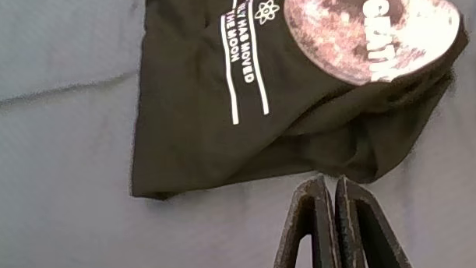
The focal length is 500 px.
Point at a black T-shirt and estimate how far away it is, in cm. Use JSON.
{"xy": [301, 53], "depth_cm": 37.1}
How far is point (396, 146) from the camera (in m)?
0.380
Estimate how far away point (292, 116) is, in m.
0.365
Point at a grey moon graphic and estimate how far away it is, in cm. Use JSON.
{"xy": [373, 28], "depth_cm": 38.0}
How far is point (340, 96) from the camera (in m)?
0.361
